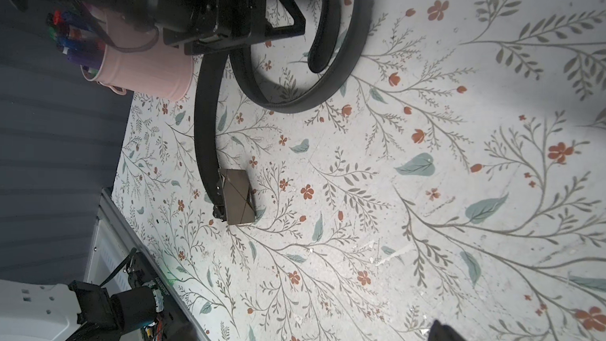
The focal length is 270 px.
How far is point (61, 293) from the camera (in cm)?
35.0
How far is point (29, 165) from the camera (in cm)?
50.1
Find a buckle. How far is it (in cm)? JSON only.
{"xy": [238, 197], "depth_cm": 33.7}
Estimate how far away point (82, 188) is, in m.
0.591
